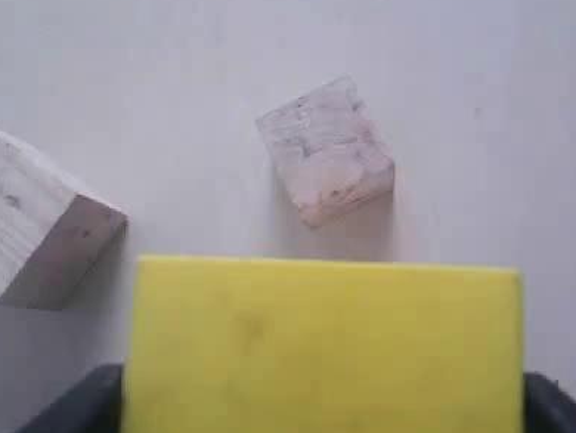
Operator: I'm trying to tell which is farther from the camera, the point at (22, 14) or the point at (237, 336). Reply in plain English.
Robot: It's the point at (22, 14).
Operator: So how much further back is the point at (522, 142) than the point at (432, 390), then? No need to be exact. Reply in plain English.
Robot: It's 18 cm deeper.
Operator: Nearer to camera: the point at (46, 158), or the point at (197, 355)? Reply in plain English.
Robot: Pretty sure it's the point at (197, 355).
